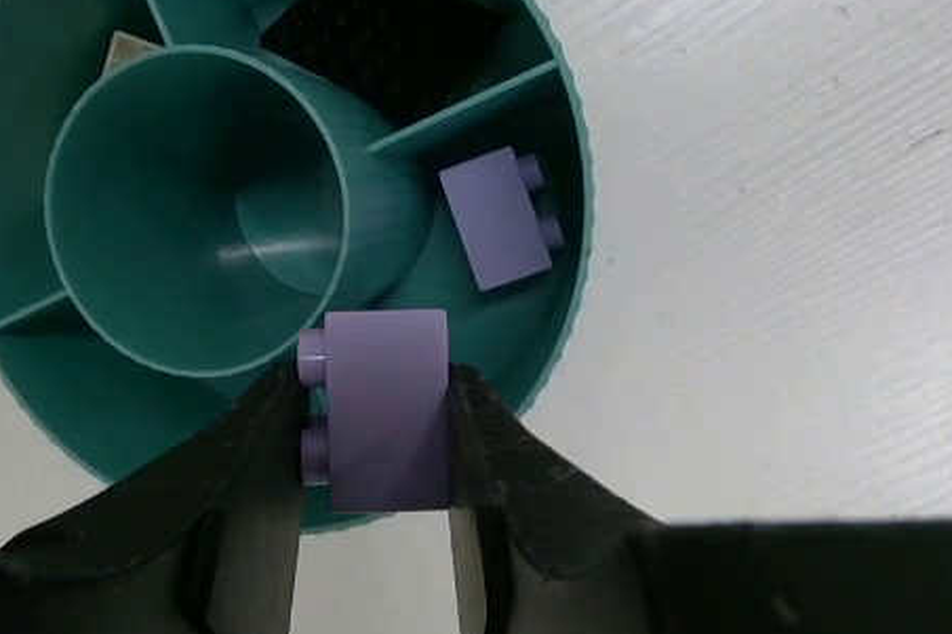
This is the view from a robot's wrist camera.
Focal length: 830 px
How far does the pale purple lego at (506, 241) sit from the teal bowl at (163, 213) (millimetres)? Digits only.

86

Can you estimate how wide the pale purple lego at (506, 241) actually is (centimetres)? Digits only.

1.9

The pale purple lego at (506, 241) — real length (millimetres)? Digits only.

32

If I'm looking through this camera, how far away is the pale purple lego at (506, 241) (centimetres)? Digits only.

20.3

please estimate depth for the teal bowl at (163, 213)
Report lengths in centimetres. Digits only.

20.6

